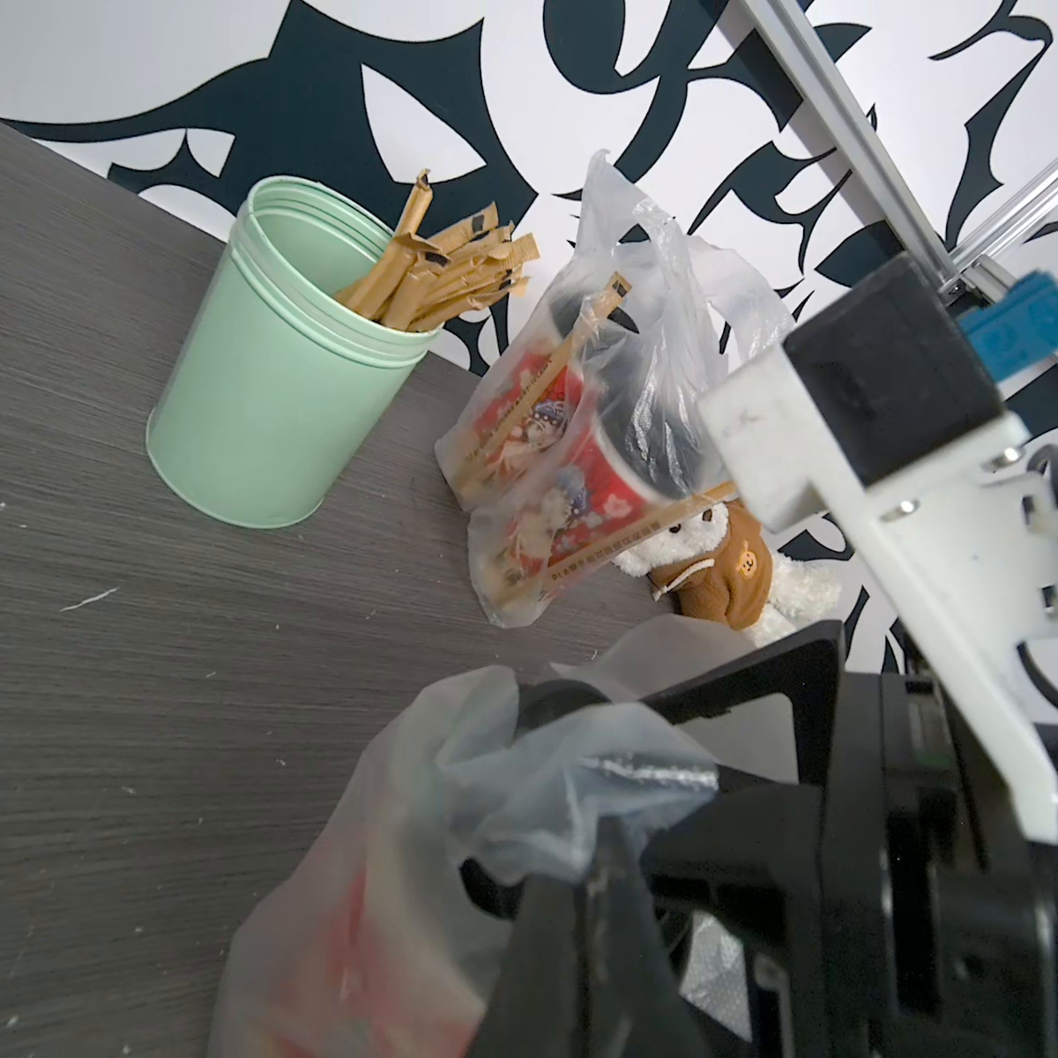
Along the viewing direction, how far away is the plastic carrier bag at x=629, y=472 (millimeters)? 364 millimeters.
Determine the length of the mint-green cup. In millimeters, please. 184 millimeters.
